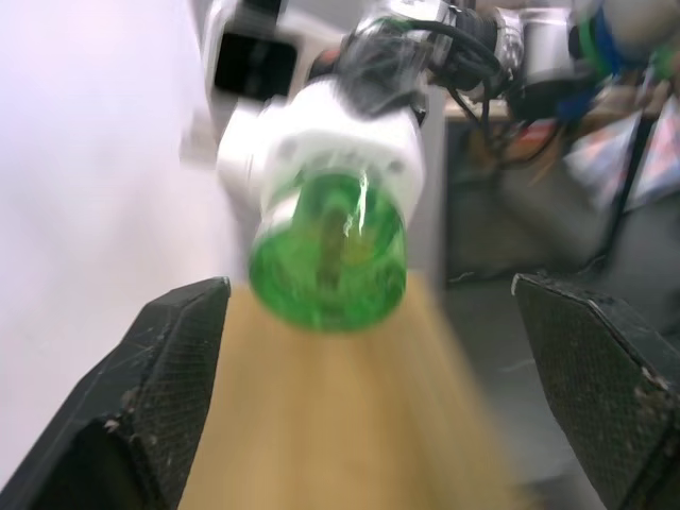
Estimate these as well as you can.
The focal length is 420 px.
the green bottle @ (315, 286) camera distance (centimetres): 12.1
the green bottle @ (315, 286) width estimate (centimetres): 4.4
